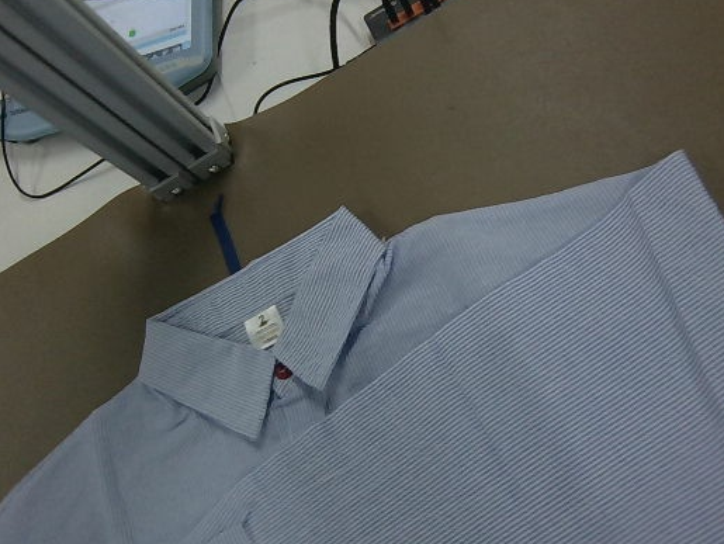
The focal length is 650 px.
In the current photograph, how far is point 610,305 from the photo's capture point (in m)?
0.366

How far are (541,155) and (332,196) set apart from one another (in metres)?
0.145

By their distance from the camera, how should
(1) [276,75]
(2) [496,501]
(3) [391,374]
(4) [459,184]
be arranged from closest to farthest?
(2) [496,501] → (3) [391,374] → (4) [459,184] → (1) [276,75]

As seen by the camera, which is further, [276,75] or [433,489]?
[276,75]

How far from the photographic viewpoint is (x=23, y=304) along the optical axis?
527 mm

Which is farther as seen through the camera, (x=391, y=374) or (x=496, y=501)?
(x=391, y=374)

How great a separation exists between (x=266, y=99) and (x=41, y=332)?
293mm

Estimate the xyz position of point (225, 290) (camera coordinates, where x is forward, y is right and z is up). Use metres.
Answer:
(0.462, -0.096, -0.013)

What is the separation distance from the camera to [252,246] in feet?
1.537

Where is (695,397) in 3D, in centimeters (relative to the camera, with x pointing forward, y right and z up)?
(33.6, 17.5, -6.6)

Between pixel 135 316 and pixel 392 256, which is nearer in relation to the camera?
pixel 392 256

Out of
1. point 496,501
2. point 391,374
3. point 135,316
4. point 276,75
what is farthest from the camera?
point 276,75

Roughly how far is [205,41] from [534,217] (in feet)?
1.326

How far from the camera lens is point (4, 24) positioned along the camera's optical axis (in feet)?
1.080

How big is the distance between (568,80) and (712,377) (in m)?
0.207

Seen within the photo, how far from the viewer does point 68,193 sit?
697mm

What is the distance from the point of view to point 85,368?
48.8 cm

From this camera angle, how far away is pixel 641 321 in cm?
35.8

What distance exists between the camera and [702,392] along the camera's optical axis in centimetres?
33.5

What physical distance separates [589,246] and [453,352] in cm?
10.3

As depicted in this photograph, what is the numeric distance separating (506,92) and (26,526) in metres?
0.448

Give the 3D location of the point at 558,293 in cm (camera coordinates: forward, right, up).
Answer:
(37.8, 11.5, -1.2)

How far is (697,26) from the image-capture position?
403mm
